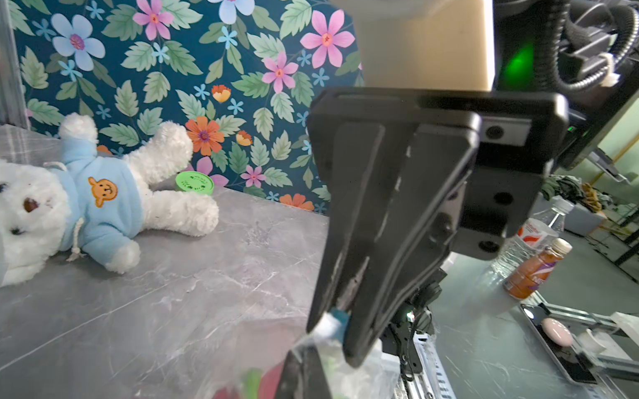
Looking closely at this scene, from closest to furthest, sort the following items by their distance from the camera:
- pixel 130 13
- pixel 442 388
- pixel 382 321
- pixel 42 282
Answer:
pixel 382 321, pixel 42 282, pixel 442 388, pixel 130 13

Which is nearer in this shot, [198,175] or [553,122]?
[553,122]

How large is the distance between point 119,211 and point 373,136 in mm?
407

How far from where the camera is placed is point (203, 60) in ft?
1.793

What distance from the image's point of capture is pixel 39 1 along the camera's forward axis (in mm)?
466

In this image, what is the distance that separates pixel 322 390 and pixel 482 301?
2.419 feet

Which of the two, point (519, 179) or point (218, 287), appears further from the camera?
point (218, 287)

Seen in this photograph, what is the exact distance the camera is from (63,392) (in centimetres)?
26.4

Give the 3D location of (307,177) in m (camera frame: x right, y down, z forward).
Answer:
(-0.034, -0.051, 0.717)

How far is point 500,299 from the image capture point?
706 mm

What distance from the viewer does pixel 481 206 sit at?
125 mm

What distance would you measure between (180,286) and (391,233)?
0.403m

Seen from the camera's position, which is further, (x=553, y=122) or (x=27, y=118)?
(x=27, y=118)

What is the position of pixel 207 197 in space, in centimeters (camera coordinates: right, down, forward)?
(-19.3, -0.2, 47.1)

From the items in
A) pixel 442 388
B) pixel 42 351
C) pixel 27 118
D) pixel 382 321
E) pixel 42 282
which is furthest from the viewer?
pixel 27 118

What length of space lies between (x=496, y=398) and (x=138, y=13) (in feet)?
2.894

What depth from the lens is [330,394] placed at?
71 millimetres

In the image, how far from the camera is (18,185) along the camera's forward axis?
29.9cm

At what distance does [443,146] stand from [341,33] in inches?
21.33

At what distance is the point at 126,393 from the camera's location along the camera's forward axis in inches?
11.19

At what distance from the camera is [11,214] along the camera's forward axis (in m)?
0.290

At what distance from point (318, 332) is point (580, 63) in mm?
208

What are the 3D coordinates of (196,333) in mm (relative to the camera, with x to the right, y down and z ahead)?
(-165, 168, 361)
